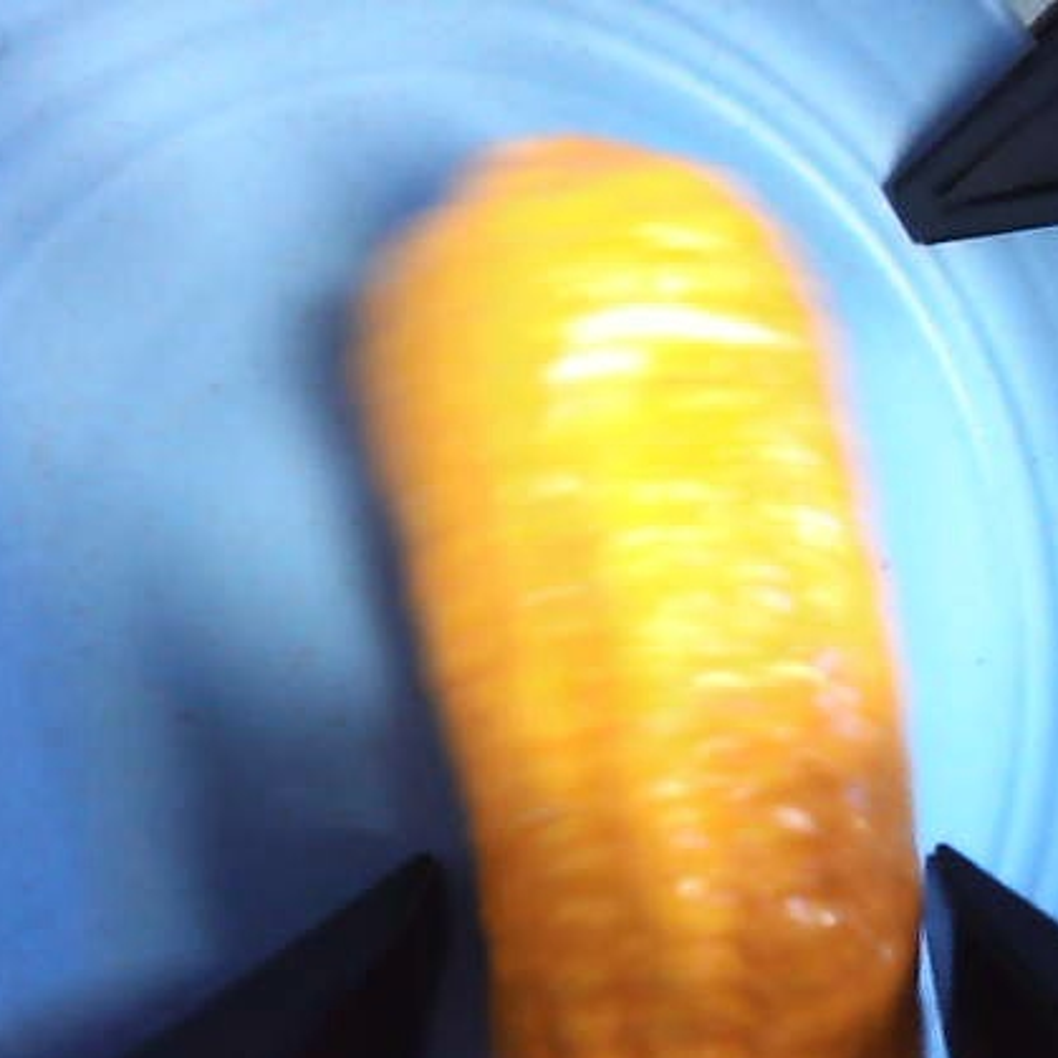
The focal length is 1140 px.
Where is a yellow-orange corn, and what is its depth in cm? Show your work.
Pixel: (645, 685)
Edge pixels: (446, 729), (890, 644)
Size in pixels = sqrt((890 - 446)^2 + (729 - 644)^2) = 452 px
Actual size: about 4.7 cm
Depth = focal length * actual size / size in pixels = 1140 * 4.7 / 452 = 11.9 cm
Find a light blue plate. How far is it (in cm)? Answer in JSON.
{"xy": [114, 506], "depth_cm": 13.4}
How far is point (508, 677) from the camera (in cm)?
11.2
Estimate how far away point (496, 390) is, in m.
0.114
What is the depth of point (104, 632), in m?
0.133
